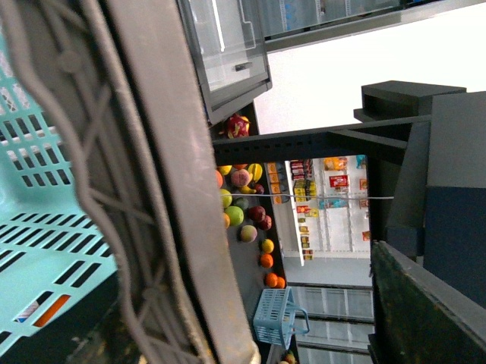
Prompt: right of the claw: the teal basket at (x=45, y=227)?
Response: no

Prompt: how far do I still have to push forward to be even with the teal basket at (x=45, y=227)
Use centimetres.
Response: About 14.2 cm, forward only.

